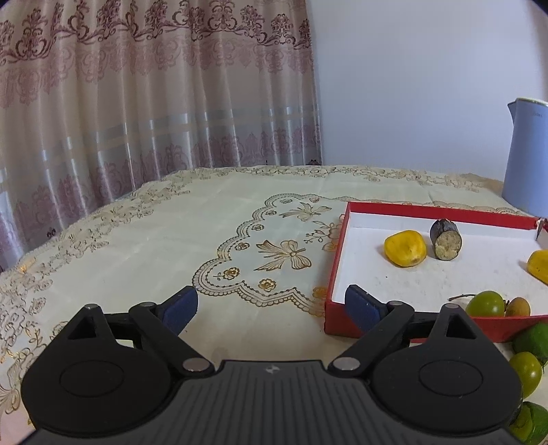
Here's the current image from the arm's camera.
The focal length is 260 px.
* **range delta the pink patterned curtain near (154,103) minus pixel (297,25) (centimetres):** -29
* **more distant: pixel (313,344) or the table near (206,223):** table near (206,223)
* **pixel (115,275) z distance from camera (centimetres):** 27
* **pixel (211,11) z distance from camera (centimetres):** 74
